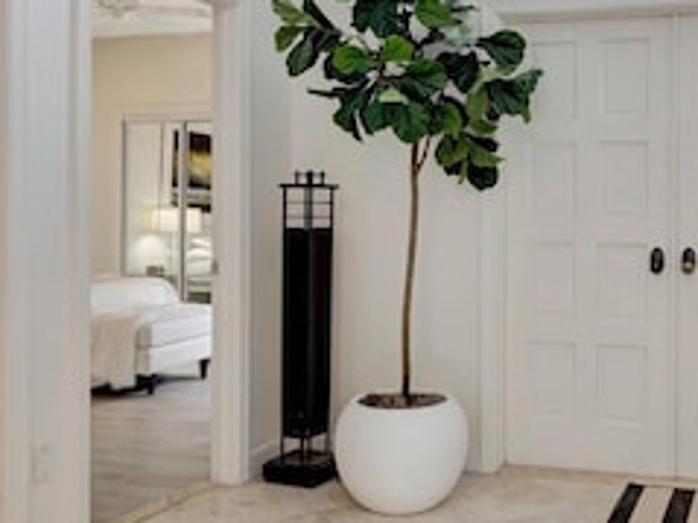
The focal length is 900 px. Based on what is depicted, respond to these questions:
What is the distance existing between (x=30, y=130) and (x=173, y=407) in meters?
3.04

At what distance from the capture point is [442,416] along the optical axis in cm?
353

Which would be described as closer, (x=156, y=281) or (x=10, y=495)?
(x=10, y=495)

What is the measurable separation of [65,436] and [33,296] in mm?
491

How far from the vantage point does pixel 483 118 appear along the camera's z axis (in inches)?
140

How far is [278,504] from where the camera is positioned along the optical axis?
3.80 m

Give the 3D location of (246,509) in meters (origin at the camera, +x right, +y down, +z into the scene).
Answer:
(-0.36, 0.96, 3.76)

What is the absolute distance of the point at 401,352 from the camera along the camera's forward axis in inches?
155

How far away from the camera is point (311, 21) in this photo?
3.56 metres

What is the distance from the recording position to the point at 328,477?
13.2ft

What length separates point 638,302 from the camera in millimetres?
3794

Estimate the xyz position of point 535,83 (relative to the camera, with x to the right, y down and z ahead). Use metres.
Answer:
(0.77, -0.73, 3.59)

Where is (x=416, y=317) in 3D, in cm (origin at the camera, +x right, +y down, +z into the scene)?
(32, 24, 411)

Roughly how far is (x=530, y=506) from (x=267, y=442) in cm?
128

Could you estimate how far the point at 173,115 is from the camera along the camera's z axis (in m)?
8.09

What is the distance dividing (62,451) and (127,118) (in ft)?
17.8

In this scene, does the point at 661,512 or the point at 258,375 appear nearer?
the point at 661,512

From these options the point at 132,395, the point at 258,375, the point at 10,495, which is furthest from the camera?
the point at 132,395

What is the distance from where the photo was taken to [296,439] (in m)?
4.40

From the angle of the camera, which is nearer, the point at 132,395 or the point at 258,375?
the point at 258,375

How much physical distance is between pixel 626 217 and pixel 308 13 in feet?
5.18

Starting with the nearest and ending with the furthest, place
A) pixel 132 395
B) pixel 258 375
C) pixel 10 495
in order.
pixel 10 495
pixel 258 375
pixel 132 395

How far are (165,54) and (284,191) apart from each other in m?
4.37
